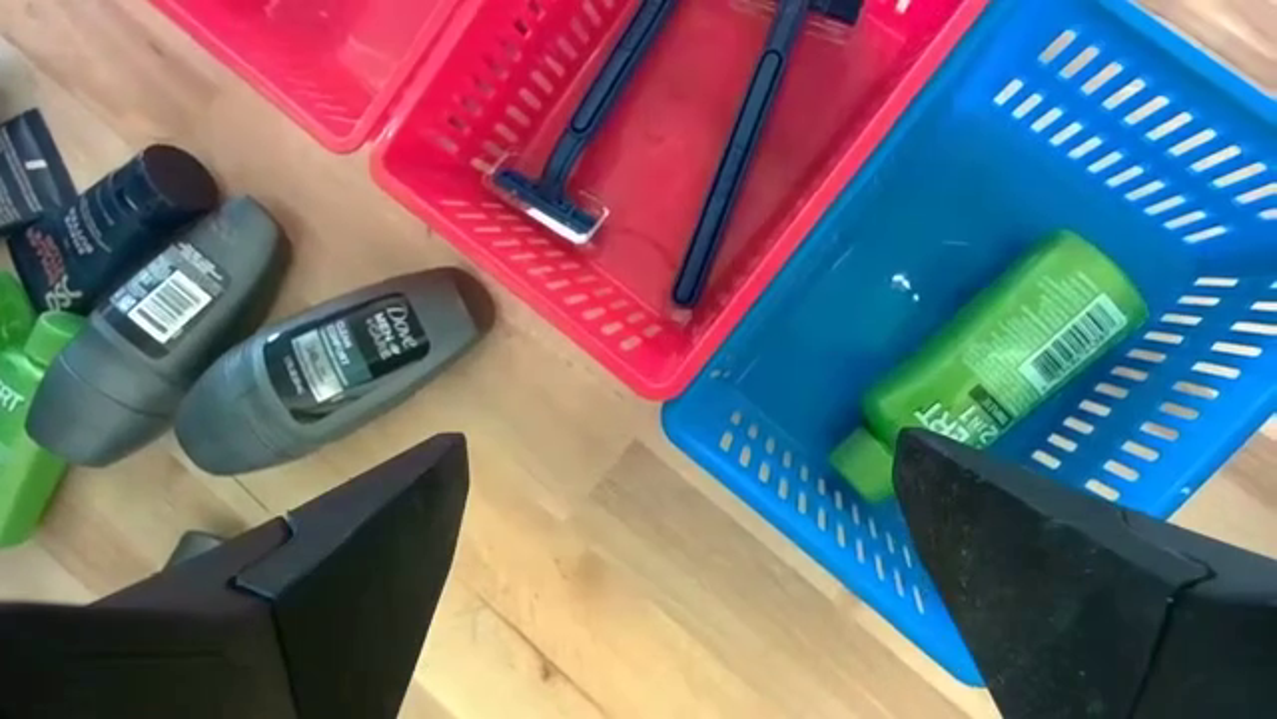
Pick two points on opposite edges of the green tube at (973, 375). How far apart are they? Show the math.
Physical size ≈ 9.9 cm
Endpoints: (844, 479), (1114, 264)
Size in the image = √((1114 − 844)² + (479 − 264)²) = 345 px
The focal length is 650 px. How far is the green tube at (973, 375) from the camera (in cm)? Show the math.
Depth = focal length × physical size ÷ size in the image = 650 × 9.9 ÷ 345 = 18.7 cm
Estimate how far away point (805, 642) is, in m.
0.233
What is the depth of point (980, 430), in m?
0.193
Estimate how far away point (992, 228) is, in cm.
21.2
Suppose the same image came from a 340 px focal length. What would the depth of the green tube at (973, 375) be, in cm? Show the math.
Depth = focal length × physical size ÷ size in the image = 340 × 9.9 ÷ 345 = 9.8 cm
